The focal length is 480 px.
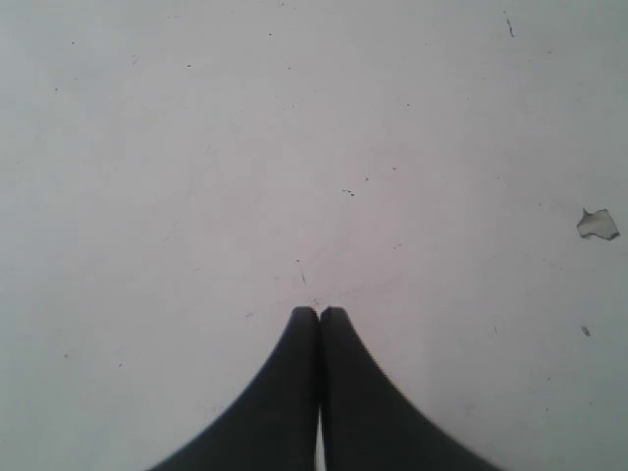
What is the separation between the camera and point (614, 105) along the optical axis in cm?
33.7

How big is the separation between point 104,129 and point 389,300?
256 millimetres

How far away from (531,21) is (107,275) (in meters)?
0.389

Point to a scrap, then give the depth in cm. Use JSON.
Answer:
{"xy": [597, 223], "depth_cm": 27.3}

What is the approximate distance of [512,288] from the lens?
0.251 metres

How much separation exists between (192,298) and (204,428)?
2.70 inches

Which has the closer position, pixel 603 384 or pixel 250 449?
pixel 250 449

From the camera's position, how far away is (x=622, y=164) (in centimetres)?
30.0

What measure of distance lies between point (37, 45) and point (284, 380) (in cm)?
49.7

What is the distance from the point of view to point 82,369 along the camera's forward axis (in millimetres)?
244

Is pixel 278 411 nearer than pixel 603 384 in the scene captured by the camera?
Yes

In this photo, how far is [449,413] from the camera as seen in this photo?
215 millimetres

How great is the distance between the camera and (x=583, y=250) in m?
0.263

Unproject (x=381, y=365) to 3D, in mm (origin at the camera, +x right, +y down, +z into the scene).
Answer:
(33, 72, 231)

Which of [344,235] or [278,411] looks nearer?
[278,411]

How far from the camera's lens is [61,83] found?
0.417 meters

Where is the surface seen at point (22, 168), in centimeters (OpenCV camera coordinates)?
(-20.8, -3.2, 34.9)

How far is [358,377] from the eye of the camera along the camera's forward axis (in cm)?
8.4
